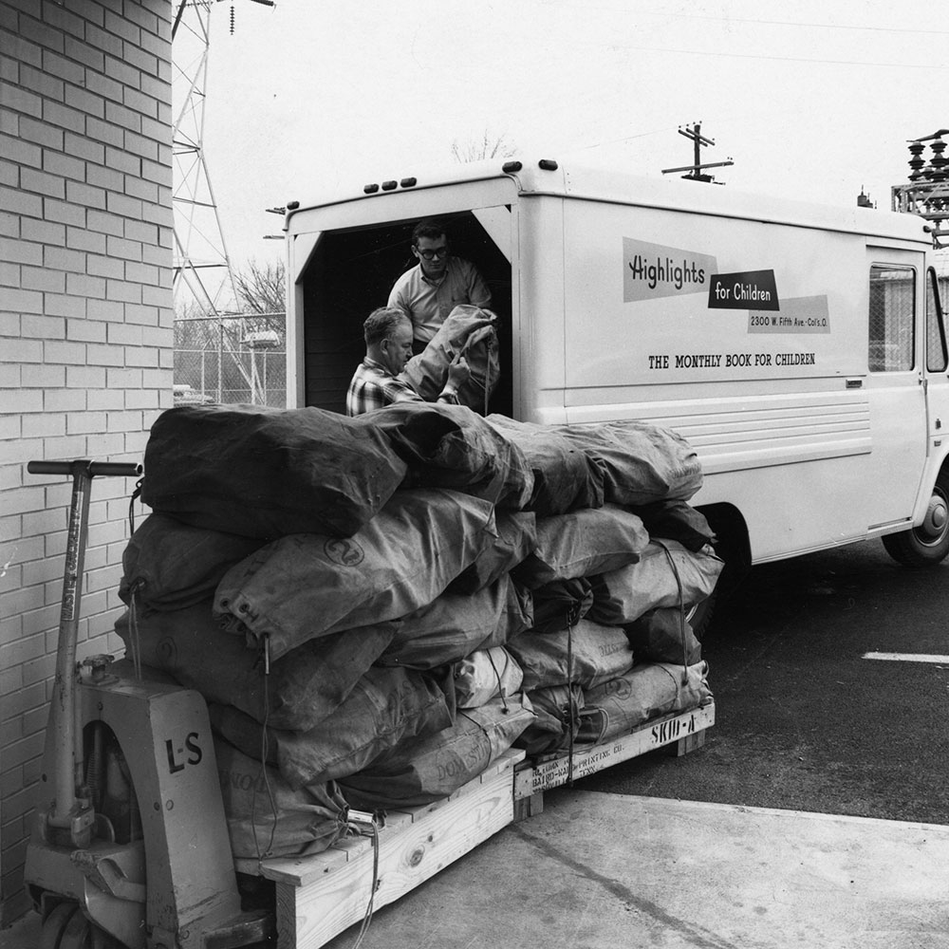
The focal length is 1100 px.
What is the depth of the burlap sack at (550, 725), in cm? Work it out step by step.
Opposite edges: (550, 688), (550, 754)
True span ~ 25.2 cm
Apparent span = 754 - 688 = 66 px
Distance = focal length * true span / apparent span = 1100 * 25.2 / 66 = 420.0 cm
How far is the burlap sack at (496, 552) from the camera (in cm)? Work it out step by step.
Opposite edges: (525, 511), (469, 595)
True span ~ 34.7 cm
Apparent span = sqrt((525 - 469)**2 + (595 - 511)**2) = 101 px
Distance = focal length * true span / apparent span = 1100 * 34.7 / 101 = 377.9 cm
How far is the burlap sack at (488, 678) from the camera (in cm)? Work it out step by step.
Opposite edges: (455, 693), (522, 671)
True span ~ 24.6 cm
Apparent span = sqrt((522 - 455)**2 + (693 - 671)**2) = 71 px
Distance = focal length * true span / apparent span = 1100 * 24.6 / 71 = 381.1 cm
